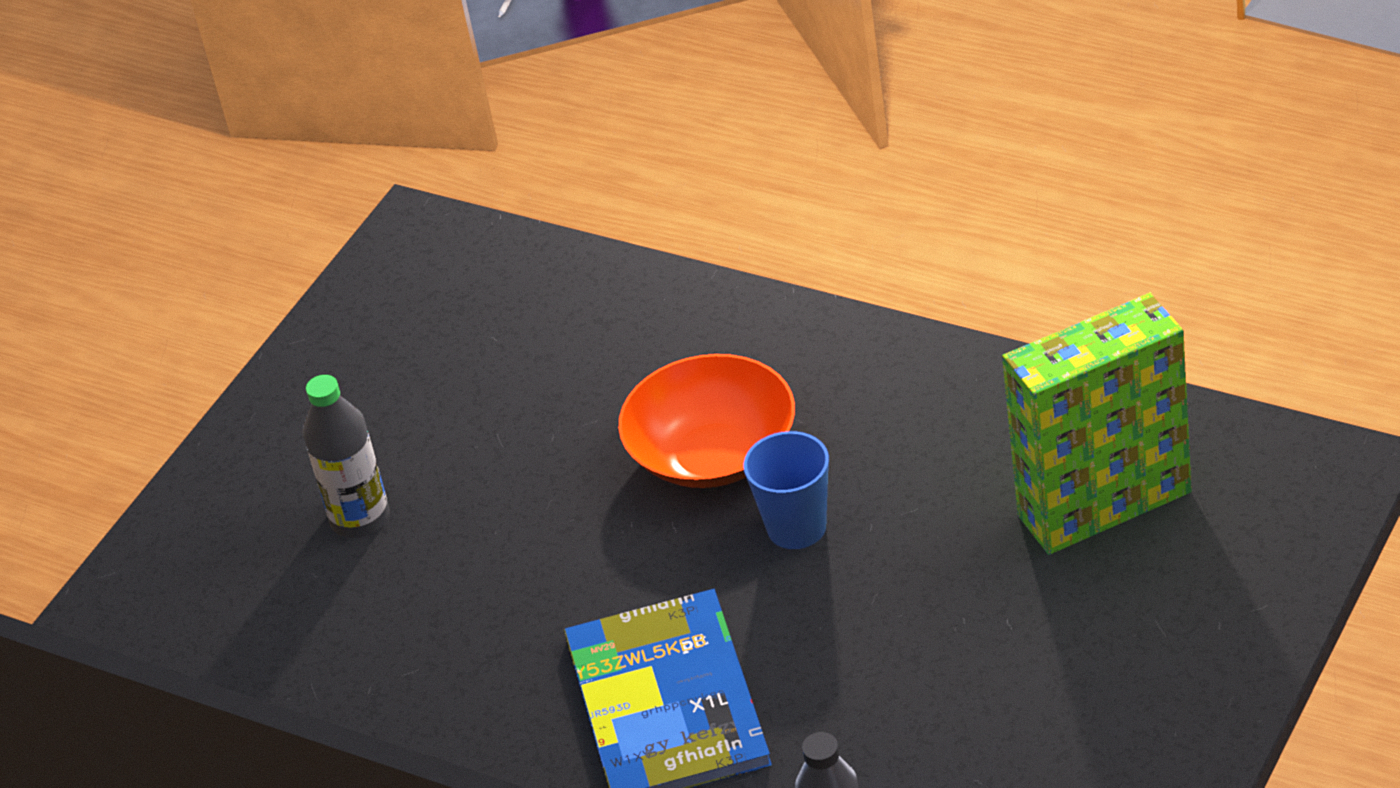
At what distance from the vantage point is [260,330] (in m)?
4.739

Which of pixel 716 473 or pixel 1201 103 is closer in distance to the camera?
pixel 716 473

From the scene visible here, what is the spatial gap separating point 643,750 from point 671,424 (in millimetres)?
425

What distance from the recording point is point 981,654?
3142 millimetres

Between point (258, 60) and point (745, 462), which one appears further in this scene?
point (258, 60)

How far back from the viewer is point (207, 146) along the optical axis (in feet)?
16.567

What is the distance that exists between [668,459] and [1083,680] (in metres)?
0.503

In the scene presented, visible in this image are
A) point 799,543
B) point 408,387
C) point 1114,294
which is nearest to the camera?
point 799,543

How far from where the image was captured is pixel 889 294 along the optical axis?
4621mm

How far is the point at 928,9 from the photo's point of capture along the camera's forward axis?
5.056 metres

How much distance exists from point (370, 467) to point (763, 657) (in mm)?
439

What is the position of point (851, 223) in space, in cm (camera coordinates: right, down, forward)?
(21.0, -23.6, 473.6)

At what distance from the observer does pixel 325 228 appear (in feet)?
16.005

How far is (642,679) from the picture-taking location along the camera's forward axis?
3.152 m

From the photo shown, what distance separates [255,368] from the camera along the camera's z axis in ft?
11.666

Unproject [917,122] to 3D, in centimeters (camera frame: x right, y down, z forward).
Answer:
(31.0, -38.6, 487.3)

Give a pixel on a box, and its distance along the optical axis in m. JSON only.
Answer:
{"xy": [1098, 422], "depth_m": 3.134}

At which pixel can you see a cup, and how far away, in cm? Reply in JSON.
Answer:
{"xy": [790, 487], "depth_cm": 329.0}

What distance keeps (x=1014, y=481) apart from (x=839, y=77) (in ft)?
5.823
